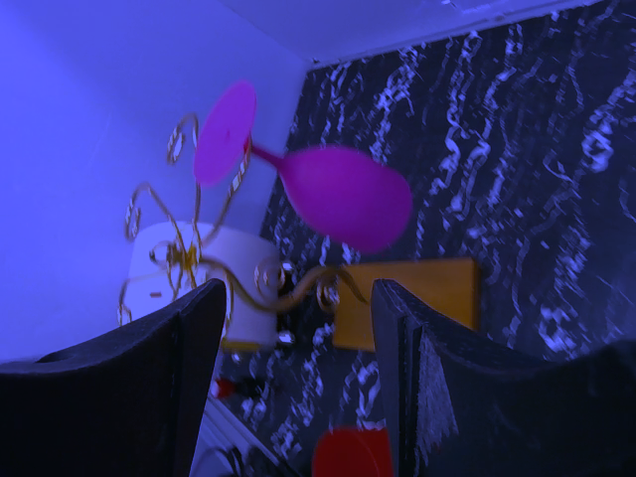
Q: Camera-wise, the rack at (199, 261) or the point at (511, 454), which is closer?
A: The point at (511, 454)
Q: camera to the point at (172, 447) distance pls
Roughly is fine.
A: 9 centimeters
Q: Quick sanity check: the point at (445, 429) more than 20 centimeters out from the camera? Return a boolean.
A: False
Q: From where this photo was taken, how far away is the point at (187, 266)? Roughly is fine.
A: 32 centimeters
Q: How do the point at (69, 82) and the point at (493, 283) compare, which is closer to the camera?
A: The point at (493, 283)
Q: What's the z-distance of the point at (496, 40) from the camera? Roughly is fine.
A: 52 centimeters
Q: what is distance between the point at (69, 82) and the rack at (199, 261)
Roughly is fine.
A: 47 centimeters
